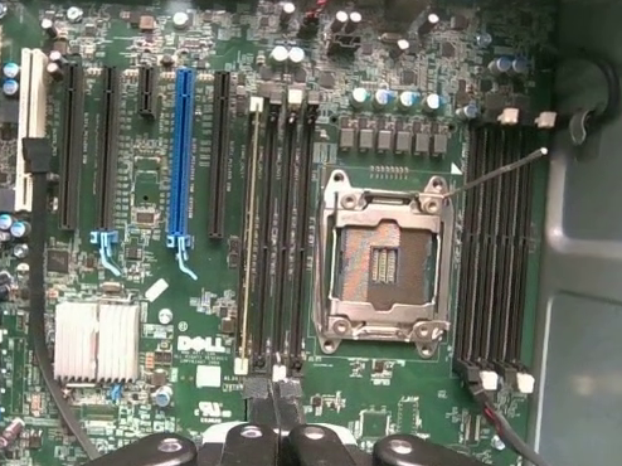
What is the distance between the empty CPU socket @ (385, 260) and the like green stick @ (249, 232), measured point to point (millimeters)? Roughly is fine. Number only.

79

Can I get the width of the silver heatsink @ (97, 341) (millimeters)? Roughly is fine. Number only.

46

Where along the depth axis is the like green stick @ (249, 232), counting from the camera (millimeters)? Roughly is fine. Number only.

276

